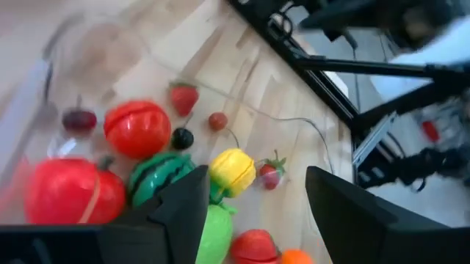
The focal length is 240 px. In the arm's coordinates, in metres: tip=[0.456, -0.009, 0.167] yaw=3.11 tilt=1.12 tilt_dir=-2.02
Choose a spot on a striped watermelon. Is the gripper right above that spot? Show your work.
Striped watermelon: at (158, 180)
Where the gripper would land: (135, 234)
Gap right in the image ≈ -0.011 m (measured parallel to the ground, though from here the point appears right of the landing spot)
Gap up in the image ≈ 0.029 m
Image right, in the arm's axes = (cos(yaw), sin(yaw)) = (cos(3.11), sin(3.11)) = (-1.000, 0.032)
Image up, in the arm's axes = (-sin(yaw), cos(yaw)) = (-0.032, -1.000)
Move = gap right × image right + gap up × image up = -0.011 × (-1.000, 0.032) + 0.029 × (-0.032, -1.000) = (0.010, -0.029) m
Goal = tip + move = (0.456, -0.009) + (0.010, -0.029) = (0.466, -0.038) m
Length of the move = √(0.010² + (-0.029)²) = 0.031 m
Lined up (within 0.02 m)? 0.031 ≥ 0.02, so no
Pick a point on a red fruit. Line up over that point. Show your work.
Red fruit: at (66, 192)
Where the gripper would land: (135, 234)
Gap right in the image ≈ -0.065 m
Gap up in the image ≈ 0.006 m
Image right, in the arm's axes = (cos(yaw), sin(yaw)) = (cos(3.11), sin(3.11)) = (-1.000, 0.032)
Image up, in the arm's axes = (-sin(yaw), cos(yaw)) = (-0.032, -1.000)
Move = gap right × image right + gap up × image up = -0.065 × (-1.000, 0.032) + 0.006 × (-0.032, -1.000) = (0.065, -0.008) m
Goal = tip + move = (0.456, -0.009) + (0.065, -0.008) = (0.521, -0.017) m
Length of the move = √(0.065² + (-0.008)²) = 0.065 m
Lined up before moving (within 0.02 m)? 0.065 ≥ 0.02, so no
